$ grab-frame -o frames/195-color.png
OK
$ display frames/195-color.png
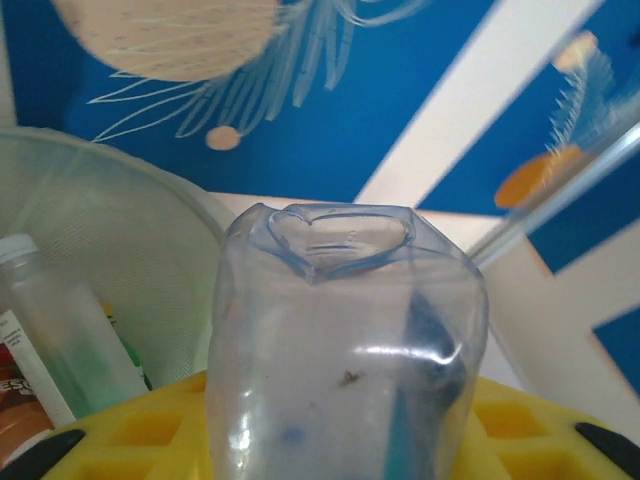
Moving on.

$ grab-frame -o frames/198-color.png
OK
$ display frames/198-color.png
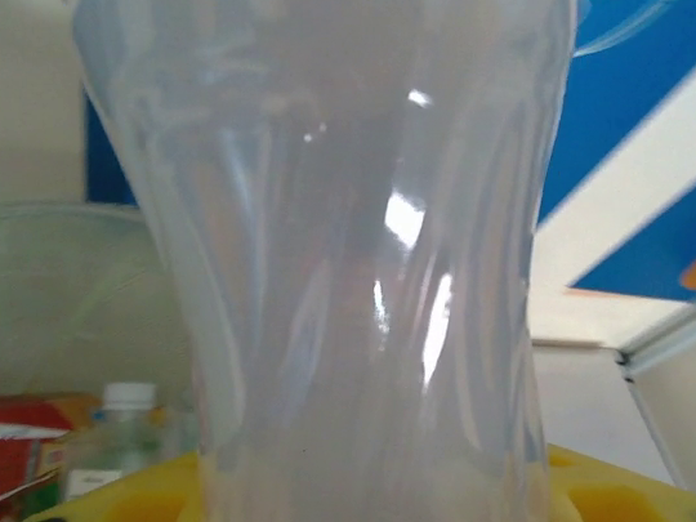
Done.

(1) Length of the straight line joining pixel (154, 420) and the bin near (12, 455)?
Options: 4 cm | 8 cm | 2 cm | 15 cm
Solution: 8 cm
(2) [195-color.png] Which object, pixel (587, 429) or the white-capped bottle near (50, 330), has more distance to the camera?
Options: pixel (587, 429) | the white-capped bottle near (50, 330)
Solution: the white-capped bottle near (50, 330)
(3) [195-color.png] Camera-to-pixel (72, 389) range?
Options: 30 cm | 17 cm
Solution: 30 cm
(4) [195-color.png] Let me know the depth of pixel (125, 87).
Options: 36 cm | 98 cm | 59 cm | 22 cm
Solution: 36 cm
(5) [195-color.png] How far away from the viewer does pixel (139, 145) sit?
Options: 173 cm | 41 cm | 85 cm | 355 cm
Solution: 41 cm
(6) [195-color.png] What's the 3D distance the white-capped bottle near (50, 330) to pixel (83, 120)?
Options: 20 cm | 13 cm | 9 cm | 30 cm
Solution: 20 cm
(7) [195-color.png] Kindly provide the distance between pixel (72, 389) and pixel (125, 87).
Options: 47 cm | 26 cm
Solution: 26 cm
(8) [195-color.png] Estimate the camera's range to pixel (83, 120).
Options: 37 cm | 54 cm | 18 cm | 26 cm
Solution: 37 cm
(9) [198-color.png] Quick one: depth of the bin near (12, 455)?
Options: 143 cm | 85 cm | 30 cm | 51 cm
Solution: 30 cm
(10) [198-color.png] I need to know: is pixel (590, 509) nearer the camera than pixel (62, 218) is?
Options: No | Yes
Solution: Yes
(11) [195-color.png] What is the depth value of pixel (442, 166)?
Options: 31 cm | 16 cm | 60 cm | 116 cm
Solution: 60 cm
